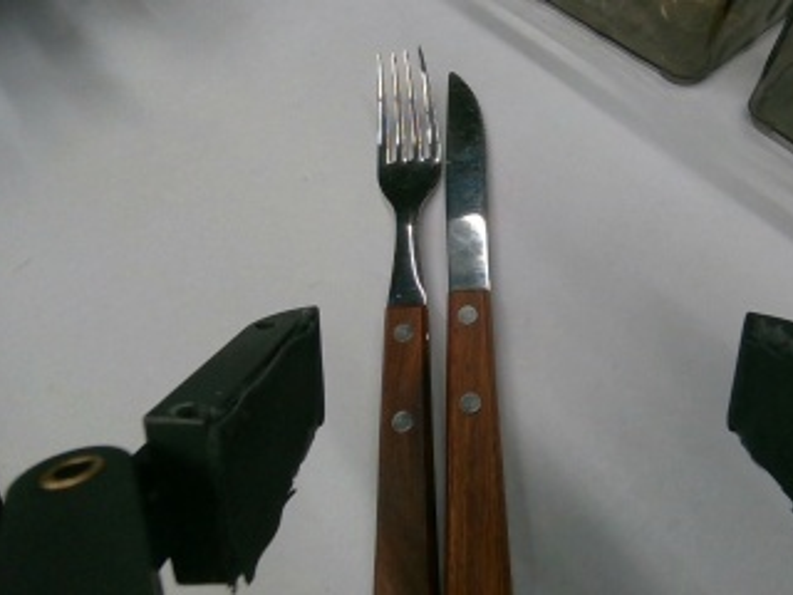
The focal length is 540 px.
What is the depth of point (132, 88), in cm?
24.3
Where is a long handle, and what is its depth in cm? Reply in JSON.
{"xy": [474, 541], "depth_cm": 12.9}
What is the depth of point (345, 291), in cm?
17.9
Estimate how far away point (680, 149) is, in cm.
19.3
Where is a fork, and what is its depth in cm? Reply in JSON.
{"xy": [410, 140], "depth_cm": 20.7}
